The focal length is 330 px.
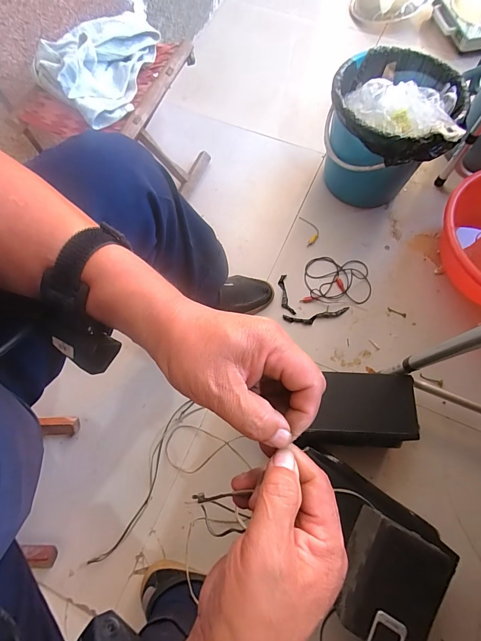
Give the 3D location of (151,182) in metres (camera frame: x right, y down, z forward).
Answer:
(-0.091, -0.141, 0.331)

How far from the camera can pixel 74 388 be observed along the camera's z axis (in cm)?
73.3

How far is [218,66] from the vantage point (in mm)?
1054

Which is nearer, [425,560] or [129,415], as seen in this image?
[425,560]

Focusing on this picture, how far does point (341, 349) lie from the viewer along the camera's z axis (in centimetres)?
74.6

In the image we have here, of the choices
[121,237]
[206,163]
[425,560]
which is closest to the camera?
[121,237]

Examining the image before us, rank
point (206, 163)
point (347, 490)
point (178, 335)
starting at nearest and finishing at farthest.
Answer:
point (178, 335) → point (347, 490) → point (206, 163)

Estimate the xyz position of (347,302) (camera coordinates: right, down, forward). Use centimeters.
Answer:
(25.4, -4.3, 77.6)

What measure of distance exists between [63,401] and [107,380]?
0.10 metres

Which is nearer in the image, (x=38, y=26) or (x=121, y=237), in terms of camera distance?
(x=121, y=237)

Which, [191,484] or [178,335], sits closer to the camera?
[178,335]

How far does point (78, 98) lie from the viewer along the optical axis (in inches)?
22.41

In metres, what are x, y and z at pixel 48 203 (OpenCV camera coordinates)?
(-0.141, -0.085, 0.239)

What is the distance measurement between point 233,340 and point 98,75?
67.0cm

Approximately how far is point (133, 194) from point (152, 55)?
0.52 meters

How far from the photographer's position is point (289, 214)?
0.86m

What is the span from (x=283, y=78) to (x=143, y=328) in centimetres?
149.6

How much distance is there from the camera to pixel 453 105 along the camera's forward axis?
0.66m

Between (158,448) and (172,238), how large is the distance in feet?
1.56

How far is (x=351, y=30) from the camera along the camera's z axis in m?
1.04

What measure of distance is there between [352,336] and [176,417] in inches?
17.14

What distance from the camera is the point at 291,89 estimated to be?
139.9cm

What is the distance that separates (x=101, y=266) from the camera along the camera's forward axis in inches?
9.06
